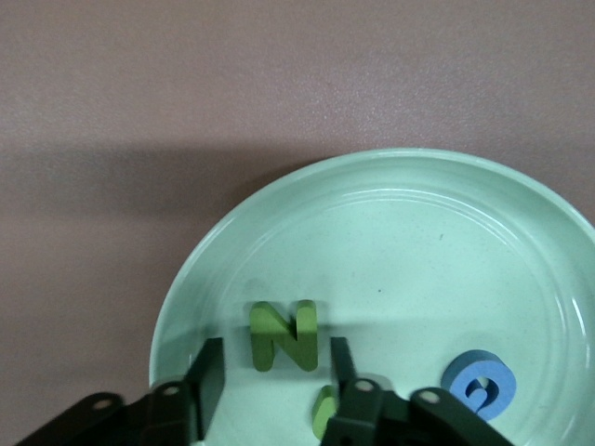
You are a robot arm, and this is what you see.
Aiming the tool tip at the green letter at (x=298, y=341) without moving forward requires 1 cm to the right and 1 cm up.
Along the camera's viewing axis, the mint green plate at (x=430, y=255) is 16 cm out.
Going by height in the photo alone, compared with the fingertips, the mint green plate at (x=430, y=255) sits higher.
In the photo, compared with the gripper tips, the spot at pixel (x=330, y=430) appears lower.
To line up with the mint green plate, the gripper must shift right.
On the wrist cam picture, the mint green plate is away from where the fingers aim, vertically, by 5 cm up.
